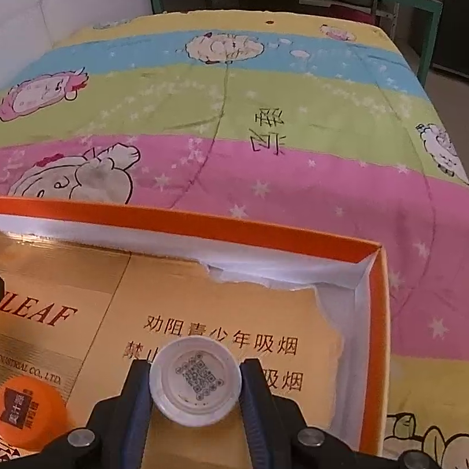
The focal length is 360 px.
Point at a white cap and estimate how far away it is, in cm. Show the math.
Position in the image: (194, 380)
Edges: (195, 336), (195, 427)
Apparent size = 427 - 336 = 91 px
Physical size ≈ 3.1 cm
Depth = focal length × physical size / apparent size = 360 × 3.1 / 91 = 12.3 cm
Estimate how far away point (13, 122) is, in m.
0.285
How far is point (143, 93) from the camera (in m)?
0.276
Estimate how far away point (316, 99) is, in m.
0.250
